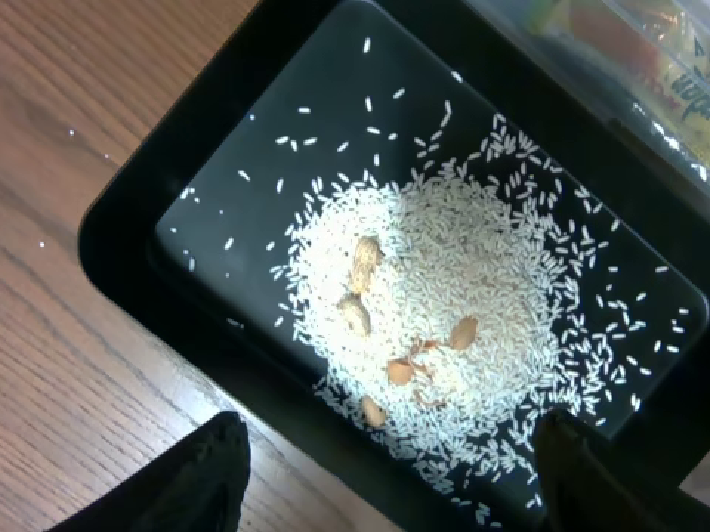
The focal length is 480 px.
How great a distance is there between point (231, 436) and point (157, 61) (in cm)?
21.2

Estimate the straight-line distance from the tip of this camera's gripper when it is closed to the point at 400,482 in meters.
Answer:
0.160

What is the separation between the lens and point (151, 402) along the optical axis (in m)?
0.249

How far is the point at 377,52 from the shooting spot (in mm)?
233

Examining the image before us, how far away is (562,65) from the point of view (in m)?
0.218

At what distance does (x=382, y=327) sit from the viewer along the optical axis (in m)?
0.237

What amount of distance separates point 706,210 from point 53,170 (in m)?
0.327

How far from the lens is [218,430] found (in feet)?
0.278

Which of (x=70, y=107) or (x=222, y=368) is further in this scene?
(x=70, y=107)

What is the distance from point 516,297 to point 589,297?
3.9 centimetres

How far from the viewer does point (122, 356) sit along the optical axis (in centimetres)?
24.8

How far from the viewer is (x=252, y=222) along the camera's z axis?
23.9 cm

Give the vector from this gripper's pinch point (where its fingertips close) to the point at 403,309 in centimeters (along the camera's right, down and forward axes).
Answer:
(1.8, -1.2, 14.2)

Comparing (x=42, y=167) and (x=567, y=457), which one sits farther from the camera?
(x=42, y=167)

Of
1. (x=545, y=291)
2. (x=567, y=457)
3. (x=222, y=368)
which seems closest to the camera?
(x=567, y=457)

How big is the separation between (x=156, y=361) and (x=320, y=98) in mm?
154

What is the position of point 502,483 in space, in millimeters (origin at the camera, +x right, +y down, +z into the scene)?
(77, 114, 244)

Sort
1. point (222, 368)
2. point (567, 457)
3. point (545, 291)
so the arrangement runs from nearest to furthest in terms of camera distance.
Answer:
point (567, 457) → point (222, 368) → point (545, 291)

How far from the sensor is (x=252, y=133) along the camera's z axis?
0.777ft

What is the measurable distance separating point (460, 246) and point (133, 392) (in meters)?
0.180

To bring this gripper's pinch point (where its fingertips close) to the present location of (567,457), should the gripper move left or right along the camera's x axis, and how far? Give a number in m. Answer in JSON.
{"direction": "right", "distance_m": 0.031}

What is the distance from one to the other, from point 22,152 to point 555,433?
0.268 metres

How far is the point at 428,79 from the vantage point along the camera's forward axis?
233 mm

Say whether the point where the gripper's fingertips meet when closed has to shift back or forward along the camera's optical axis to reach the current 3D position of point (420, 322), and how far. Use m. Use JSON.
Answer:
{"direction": "forward", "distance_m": 0.141}

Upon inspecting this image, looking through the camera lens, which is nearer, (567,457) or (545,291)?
(567,457)

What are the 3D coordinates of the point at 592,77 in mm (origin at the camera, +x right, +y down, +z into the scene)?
(113, -90, 220)

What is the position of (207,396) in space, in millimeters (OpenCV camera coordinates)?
(-74, 66, 248)
